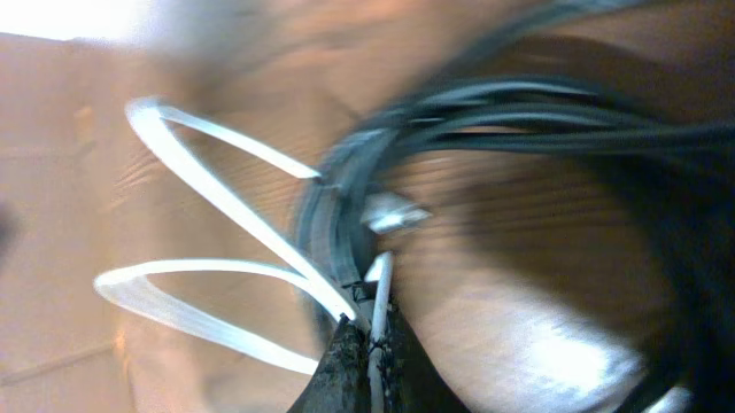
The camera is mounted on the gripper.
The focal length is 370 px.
From where this photo was taken, how far away is the spot at (377, 243)? Answer in cm. Number only.

14.8

Give the 3D distance separating the spot at (709, 296) and the spot at (377, 243). Answer in cm. Number only.

9.7

Out of the spot at (270, 132) and the spot at (555, 47), which is closer in?

spot at (555, 47)

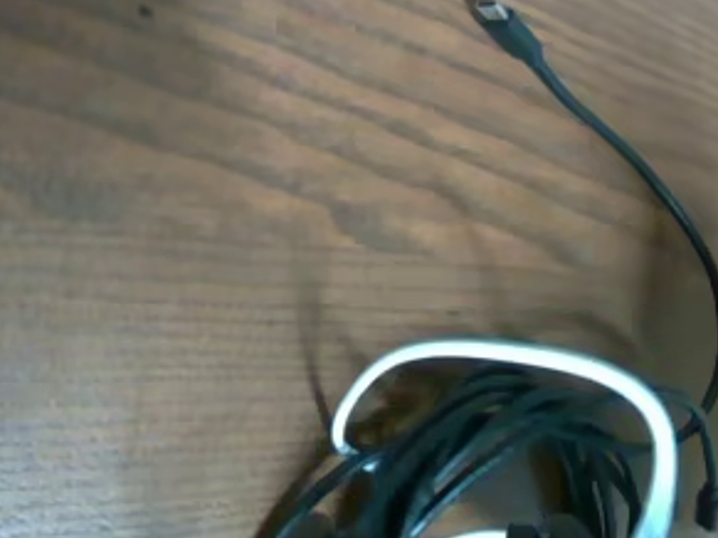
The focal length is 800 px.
From where this photo was taken, how far away is the spot at (371, 309)? Answer in cm. Number only.

23.9

Give the 3D distance separating the spot at (146, 243) and the spot at (57, 401). Answer in cm. Number only.

4.2

Out of the spot at (13, 393) and the spot at (368, 134), which is closer in?

spot at (13, 393)

